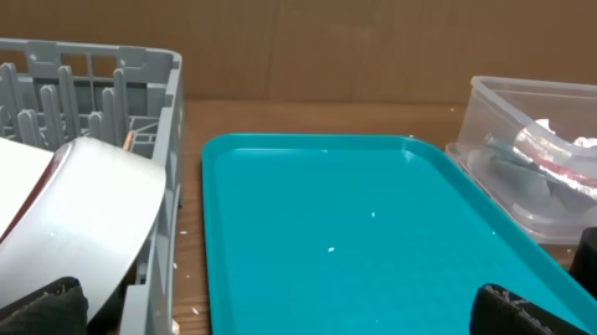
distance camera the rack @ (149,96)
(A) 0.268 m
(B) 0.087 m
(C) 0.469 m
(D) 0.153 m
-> C
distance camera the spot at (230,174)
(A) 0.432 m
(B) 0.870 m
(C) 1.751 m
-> A
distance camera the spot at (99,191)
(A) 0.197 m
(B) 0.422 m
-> A
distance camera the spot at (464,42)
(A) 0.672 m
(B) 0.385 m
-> A
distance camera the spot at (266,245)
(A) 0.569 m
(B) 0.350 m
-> B
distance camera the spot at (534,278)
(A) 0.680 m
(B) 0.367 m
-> B
